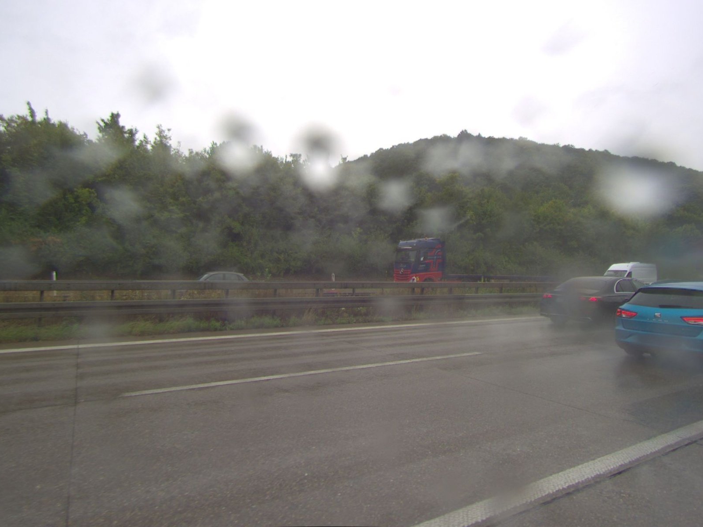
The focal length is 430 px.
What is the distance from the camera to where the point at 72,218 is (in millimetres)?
32415

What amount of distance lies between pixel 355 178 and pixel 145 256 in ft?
80.5

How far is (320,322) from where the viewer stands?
38.0ft

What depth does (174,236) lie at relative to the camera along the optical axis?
34890 millimetres

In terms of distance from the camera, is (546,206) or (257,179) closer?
(257,179)

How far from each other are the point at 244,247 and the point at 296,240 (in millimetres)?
5042

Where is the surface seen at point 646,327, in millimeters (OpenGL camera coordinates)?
(4245, -893, -6449)

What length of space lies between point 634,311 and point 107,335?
9.56 m

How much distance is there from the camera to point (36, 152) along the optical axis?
31619 millimetres

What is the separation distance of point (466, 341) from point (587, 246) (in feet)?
229

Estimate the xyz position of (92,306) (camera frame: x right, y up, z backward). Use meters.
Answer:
(-5.59, -0.89, -9.06)

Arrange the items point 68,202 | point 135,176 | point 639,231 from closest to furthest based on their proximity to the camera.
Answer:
point 68,202
point 135,176
point 639,231

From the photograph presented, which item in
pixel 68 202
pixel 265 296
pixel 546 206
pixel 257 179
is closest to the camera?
pixel 265 296

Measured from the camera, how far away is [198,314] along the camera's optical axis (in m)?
10.8

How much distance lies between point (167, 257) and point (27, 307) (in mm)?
25782

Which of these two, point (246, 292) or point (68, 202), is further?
point (68, 202)

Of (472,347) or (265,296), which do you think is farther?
(265,296)

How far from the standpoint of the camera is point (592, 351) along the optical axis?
7.00m

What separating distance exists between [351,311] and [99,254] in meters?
25.7

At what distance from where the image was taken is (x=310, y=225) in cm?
4421

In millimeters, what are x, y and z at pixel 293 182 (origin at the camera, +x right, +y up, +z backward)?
(-5954, 7947, -43691)

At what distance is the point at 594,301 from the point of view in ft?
22.9

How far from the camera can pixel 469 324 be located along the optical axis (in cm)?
1123
